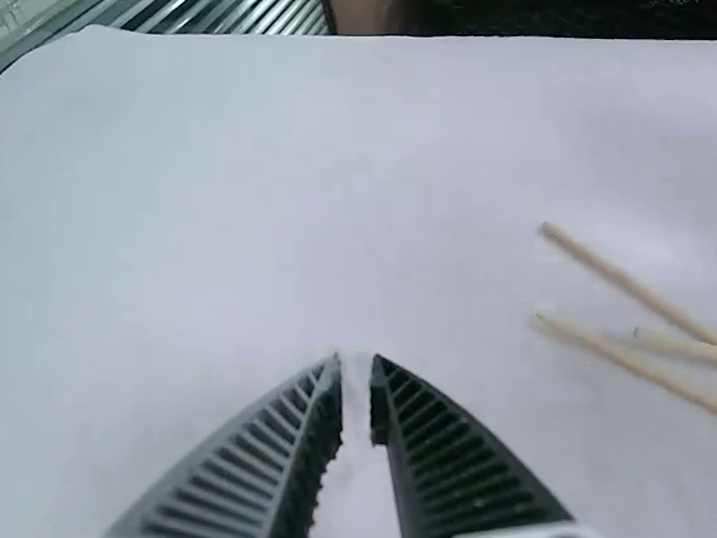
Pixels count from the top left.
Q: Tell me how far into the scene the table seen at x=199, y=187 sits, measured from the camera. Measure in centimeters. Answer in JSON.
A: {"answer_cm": 34.1}
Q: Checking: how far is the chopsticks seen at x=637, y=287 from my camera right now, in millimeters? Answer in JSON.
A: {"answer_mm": 245}
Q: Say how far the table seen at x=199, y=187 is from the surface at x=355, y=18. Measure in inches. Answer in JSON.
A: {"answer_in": 34.5}
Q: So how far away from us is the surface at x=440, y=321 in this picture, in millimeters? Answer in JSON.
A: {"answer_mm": 248}
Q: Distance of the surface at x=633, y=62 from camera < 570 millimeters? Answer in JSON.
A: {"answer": true}
